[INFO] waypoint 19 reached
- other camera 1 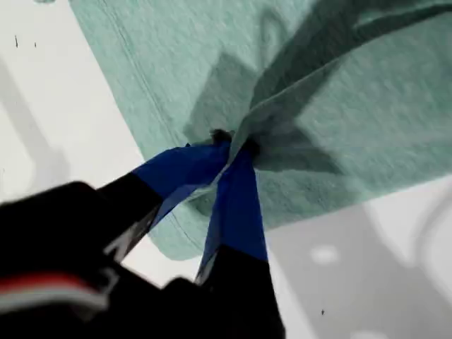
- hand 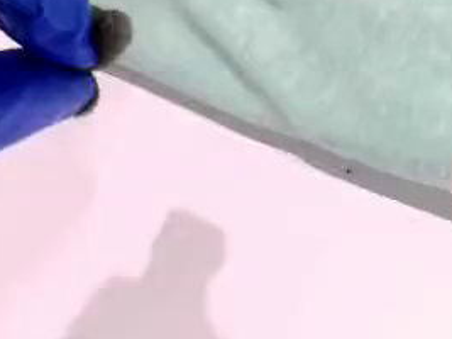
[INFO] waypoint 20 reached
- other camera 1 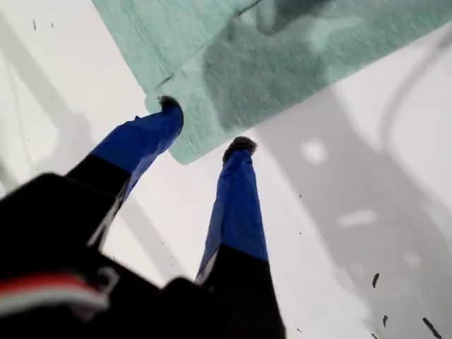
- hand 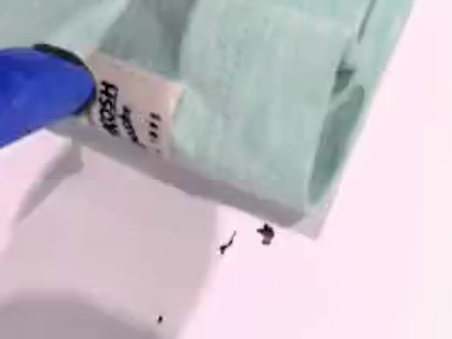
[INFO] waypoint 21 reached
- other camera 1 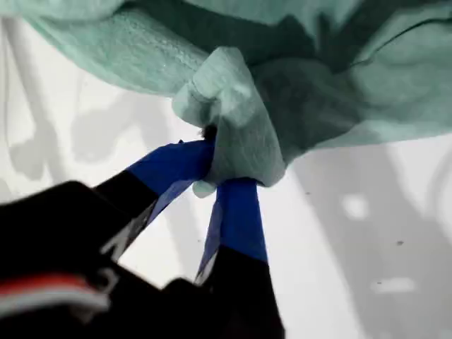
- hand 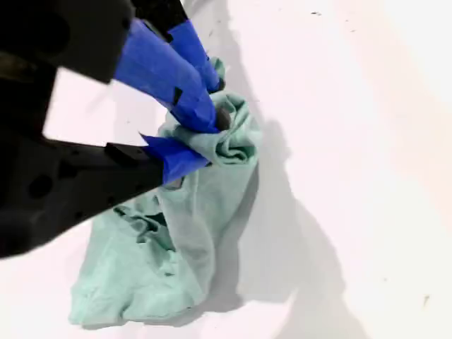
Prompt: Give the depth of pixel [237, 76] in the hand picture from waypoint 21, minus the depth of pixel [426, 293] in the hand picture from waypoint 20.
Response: 8 cm

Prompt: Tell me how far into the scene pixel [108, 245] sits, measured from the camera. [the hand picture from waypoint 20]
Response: 14 cm

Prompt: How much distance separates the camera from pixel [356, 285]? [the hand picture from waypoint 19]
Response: 13 cm

